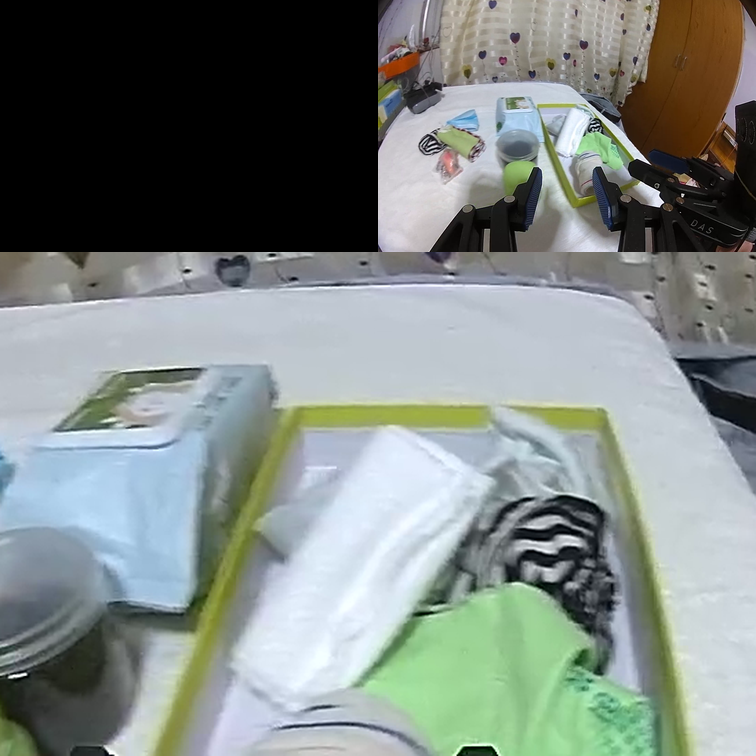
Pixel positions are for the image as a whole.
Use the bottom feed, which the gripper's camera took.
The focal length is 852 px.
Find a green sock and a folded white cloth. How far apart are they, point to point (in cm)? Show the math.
Green sock: pixel (501, 675), depth ≈ 25.9 cm
Folded white cloth: pixel (360, 542), depth ≈ 28.5 cm
Gap across the image ≈ 6.0 cm
Depth gap = 28.5 - 25.9 = 2.6 cm
Distance = √(gap across the image² + depth gap²) = √(6.0² + 2.6²) = 6.5 cm
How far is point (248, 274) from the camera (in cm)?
82.6
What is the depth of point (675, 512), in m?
0.360
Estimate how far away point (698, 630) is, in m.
0.297
